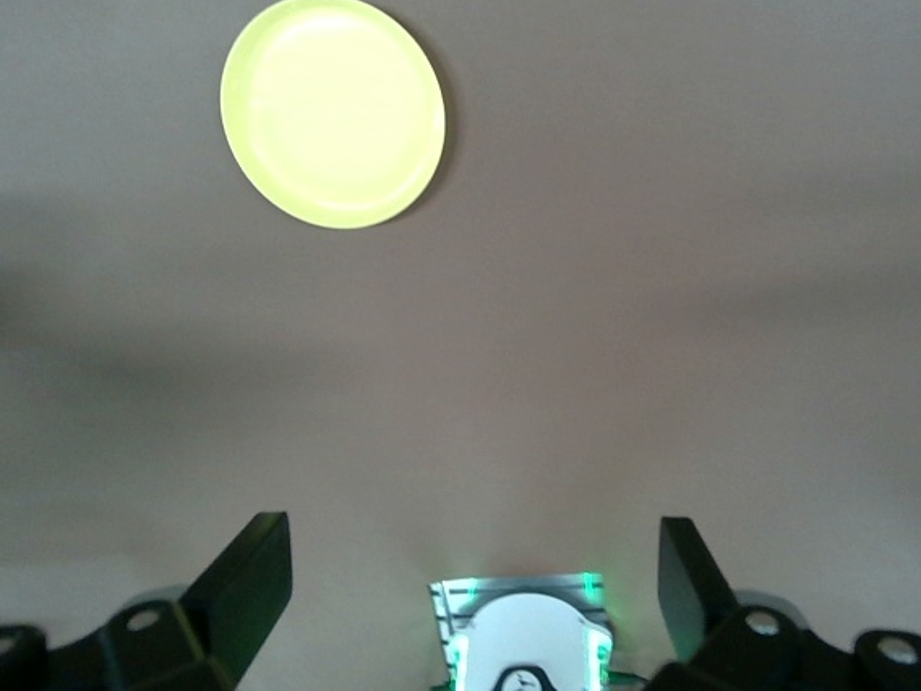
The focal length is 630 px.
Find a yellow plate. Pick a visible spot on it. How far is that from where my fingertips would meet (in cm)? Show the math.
Where the fingertips would meet: pixel (481, 532), depth ≈ 16.4 cm
Yellow plate: pixel (329, 90), depth ≈ 51.7 cm
Ahead = object depth − fingertip depth = 51.7 − 16.4 = 35.3 cm
Right of the fingertips ≈ -14.9 cm
Down from the fingertips ≈ -23.7 cm
Straight-line distance = √(ahead² + right² + down²) = √(35.3² + (-14.9)² + (-23.7)²) = 45.1 cm
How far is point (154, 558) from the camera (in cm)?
71.5
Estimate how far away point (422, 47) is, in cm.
50.5
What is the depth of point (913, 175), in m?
0.53
